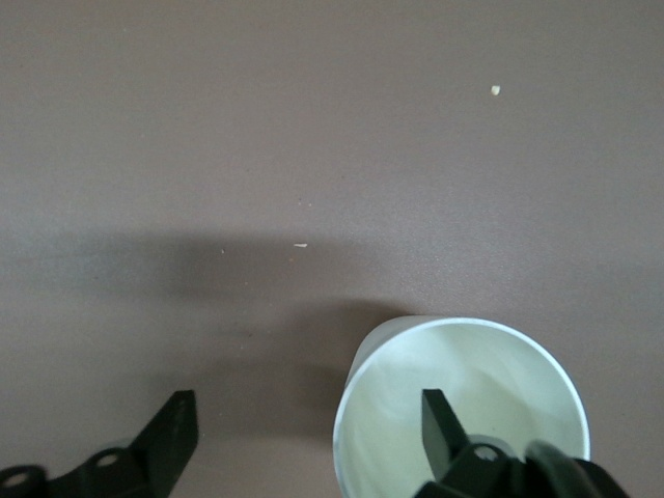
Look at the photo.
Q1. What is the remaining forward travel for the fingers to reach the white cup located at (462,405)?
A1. roughly 3 cm

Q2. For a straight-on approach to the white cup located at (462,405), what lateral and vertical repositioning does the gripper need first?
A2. 7 cm right; 2 cm down

